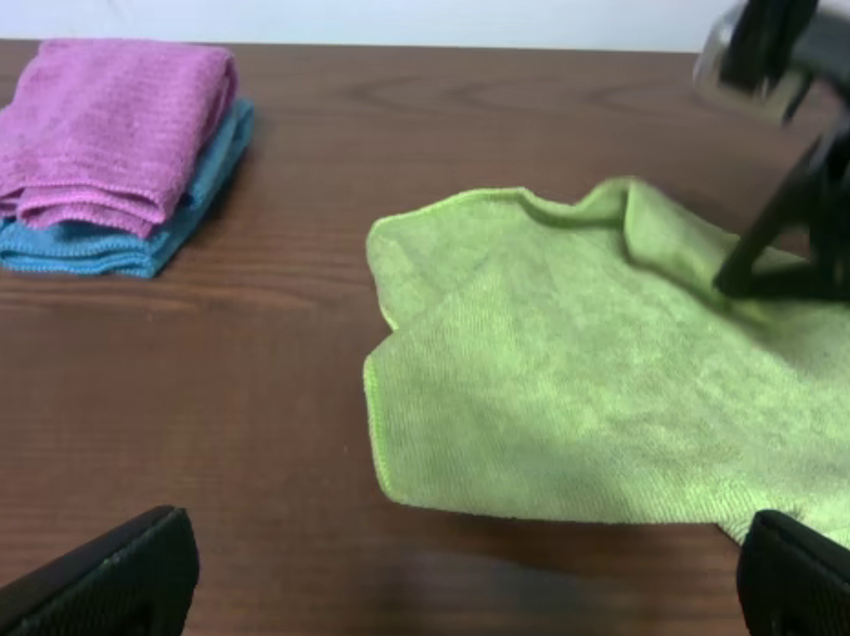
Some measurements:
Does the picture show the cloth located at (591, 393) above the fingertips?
yes
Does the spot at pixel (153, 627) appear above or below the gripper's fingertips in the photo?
below
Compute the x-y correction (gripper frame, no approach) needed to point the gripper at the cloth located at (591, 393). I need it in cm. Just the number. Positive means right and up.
+6.0, -7.5
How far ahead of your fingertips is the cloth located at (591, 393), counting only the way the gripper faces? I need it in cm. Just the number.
16.3
